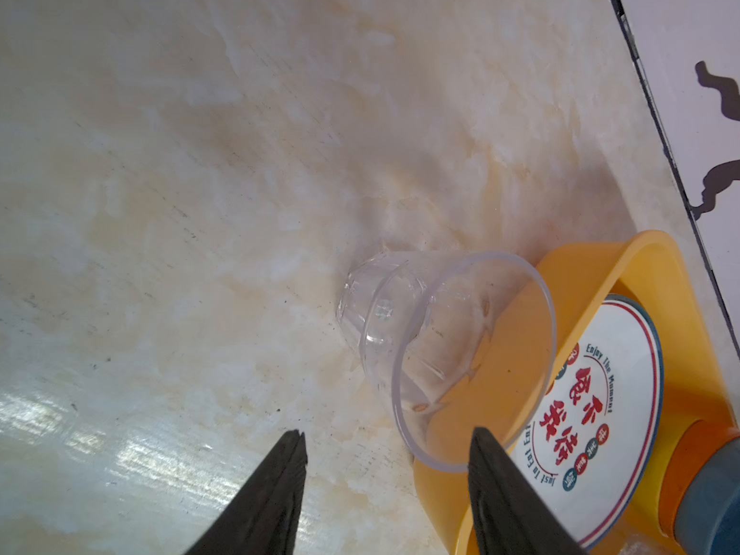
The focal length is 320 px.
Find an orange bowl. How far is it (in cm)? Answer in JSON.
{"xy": [684, 460], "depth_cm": 27.4}
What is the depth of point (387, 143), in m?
0.191
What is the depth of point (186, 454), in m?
0.163
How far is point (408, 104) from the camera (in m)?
0.194
